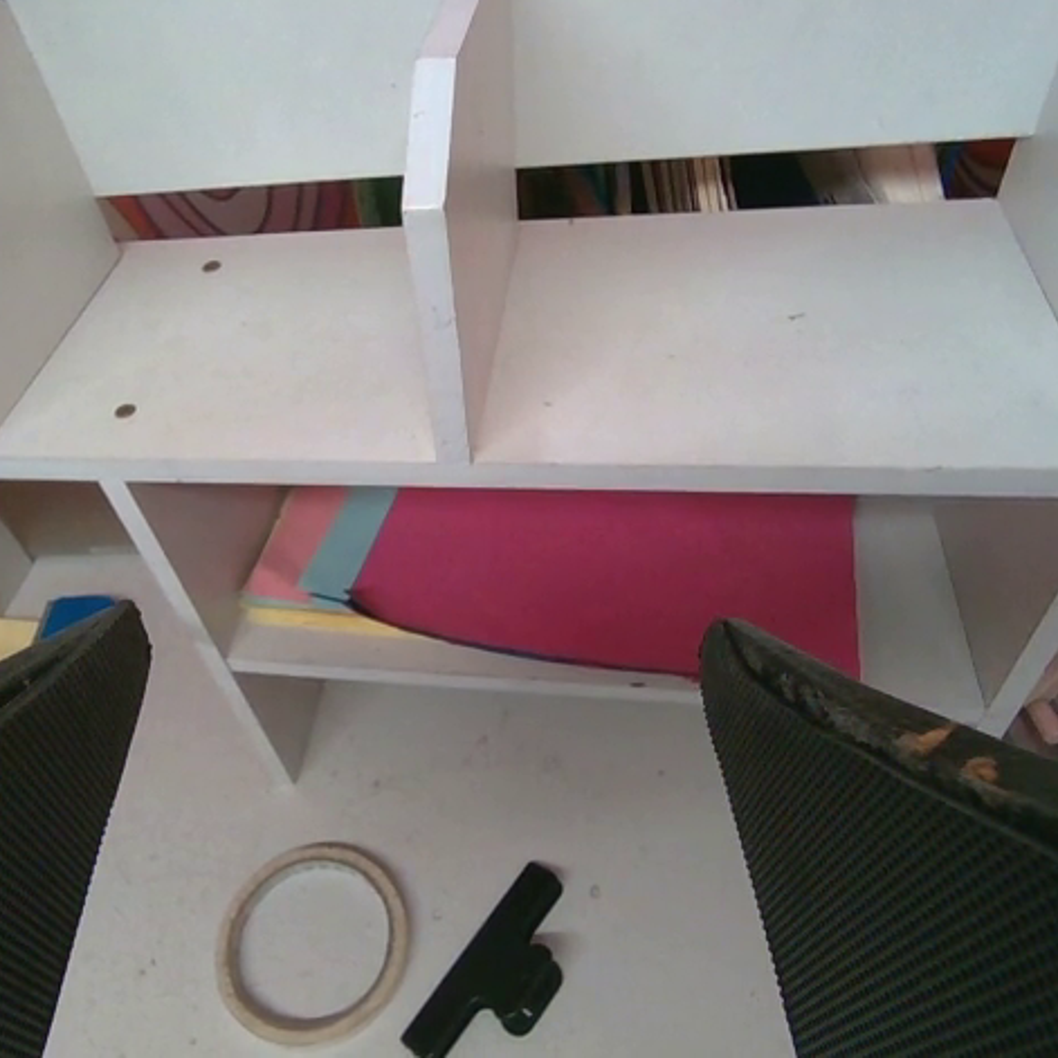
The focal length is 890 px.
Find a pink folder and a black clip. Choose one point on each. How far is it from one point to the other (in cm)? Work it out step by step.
Pink folder: at (609, 580), depth ≈ 38.3 cm
Black clip: at (506, 973), depth ≈ 40.0 cm
Offset across the image ≈ 18.4 cm
Depth offset = 40.0 − 38.3 = 1.7 cm
Total distance = √(offset across the image² + depth offset²) = √(18.4² + 1.7²) = 18.5 cm
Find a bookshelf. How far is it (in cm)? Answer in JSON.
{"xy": [940, 360], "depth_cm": 27.9}
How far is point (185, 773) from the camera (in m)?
0.506
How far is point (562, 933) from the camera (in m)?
0.417
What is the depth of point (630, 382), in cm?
29.5
